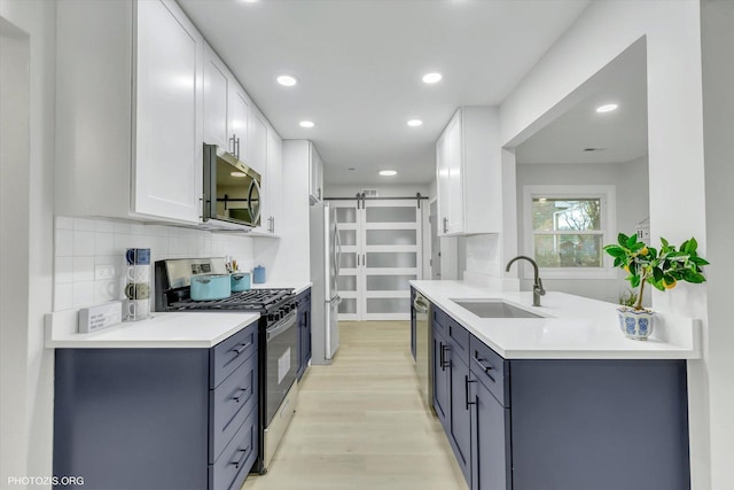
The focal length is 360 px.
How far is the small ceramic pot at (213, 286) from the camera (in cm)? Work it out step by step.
Endpoints: (190, 287), (231, 287)
Physical size ≈ 26.4 cm
Size in the image = 231 - 190 = 41 px
Distance from the camera = focal length * physical size / size in the image = 360 * 26.4 / 41 = 231.8 cm
